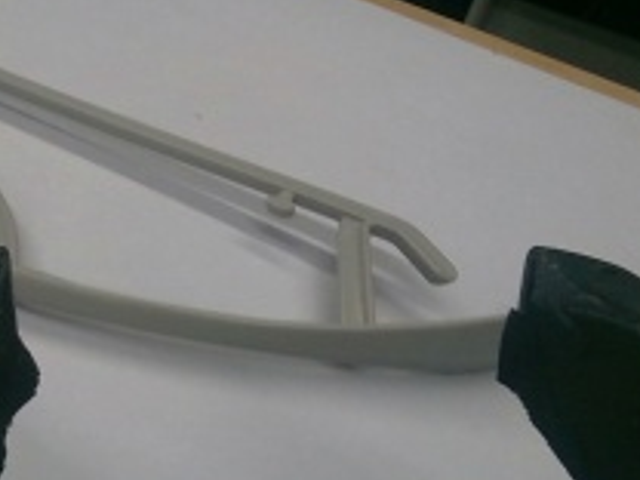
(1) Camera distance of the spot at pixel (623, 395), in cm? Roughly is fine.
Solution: 8cm.
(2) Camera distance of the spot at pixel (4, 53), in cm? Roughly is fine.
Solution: 28cm.
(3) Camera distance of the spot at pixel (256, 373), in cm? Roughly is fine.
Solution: 19cm.
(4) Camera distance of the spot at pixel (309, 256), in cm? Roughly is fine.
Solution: 23cm.
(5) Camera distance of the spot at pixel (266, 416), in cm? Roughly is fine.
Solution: 18cm.
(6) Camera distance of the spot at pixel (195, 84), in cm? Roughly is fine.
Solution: 31cm.
